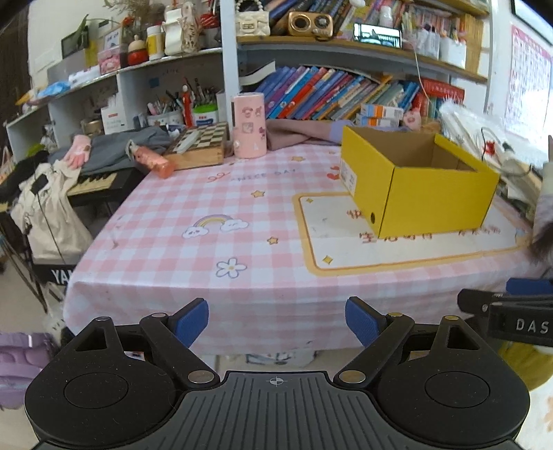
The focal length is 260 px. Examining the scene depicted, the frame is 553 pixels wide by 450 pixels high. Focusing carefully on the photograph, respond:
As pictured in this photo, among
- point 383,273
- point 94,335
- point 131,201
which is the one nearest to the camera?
point 94,335

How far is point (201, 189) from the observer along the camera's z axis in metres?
0.498

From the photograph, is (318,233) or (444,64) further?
(444,64)

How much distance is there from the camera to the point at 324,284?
30.2 centimetres

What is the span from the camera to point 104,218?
965 millimetres

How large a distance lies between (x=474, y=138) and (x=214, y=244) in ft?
2.441

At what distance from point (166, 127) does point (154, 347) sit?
2.765 ft

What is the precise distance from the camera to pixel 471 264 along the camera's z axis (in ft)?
1.037

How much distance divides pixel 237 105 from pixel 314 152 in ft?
0.780

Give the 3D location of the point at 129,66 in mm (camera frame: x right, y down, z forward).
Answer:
(-501, -575, 618)

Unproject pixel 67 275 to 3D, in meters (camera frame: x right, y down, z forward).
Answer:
(-0.914, 0.162, 0.839)

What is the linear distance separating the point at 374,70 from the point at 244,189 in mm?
753

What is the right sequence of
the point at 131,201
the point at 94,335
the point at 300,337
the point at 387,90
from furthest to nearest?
the point at 387,90 → the point at 131,201 → the point at 300,337 → the point at 94,335

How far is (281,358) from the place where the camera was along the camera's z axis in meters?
0.866

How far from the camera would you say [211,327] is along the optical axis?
33.5 centimetres

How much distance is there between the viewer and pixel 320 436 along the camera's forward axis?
0.134ft

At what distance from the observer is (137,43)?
56.8 cm

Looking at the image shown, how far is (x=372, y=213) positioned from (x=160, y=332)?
35.8 cm

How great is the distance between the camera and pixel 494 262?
1.034ft

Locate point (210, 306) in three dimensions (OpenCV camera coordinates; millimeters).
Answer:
(-85, 87, 312)

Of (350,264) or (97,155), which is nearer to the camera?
(350,264)

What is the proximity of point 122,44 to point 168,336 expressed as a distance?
101.3 cm

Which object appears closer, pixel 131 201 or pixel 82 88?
pixel 131 201
